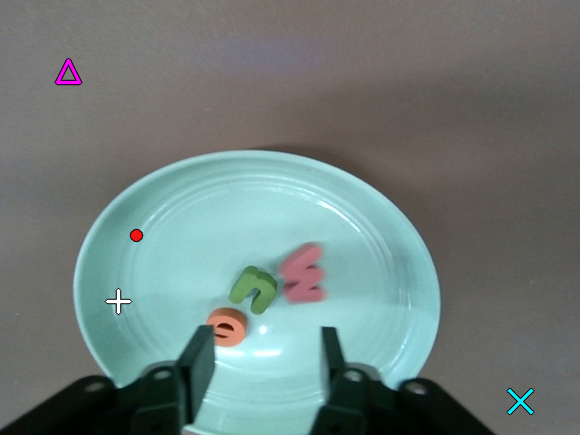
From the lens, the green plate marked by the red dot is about 7 inches away.
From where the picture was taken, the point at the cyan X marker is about 10 inches away.
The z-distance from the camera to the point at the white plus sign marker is 8 inches.
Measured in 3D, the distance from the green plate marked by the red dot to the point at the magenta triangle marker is 3 inches.
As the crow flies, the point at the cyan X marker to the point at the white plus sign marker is 11 inches.
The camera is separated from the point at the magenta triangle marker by 7 inches.
